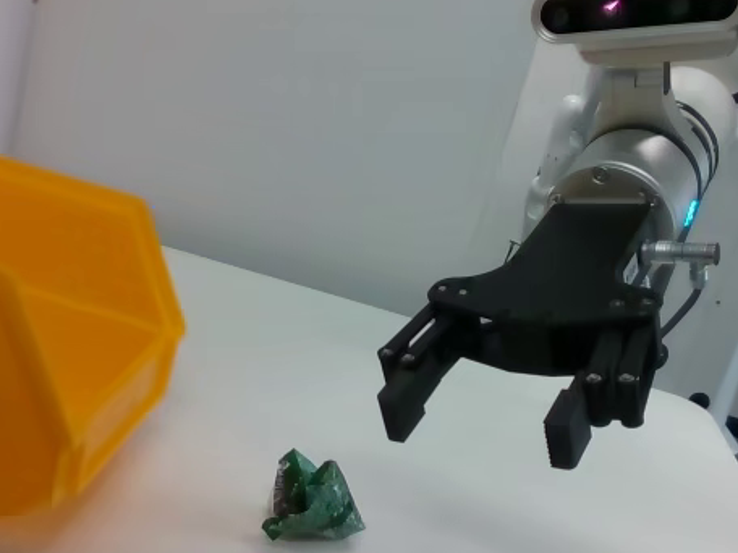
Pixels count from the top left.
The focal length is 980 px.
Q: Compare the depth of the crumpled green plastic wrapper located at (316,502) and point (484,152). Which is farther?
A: Point (484,152)
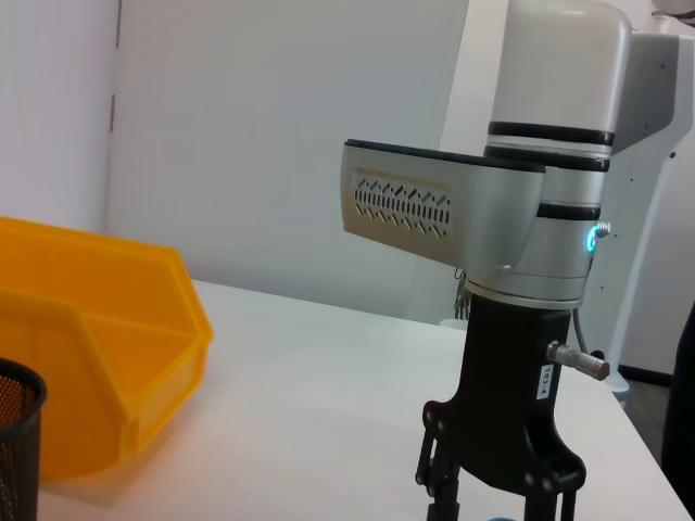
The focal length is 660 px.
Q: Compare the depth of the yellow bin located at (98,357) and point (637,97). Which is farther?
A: Point (637,97)
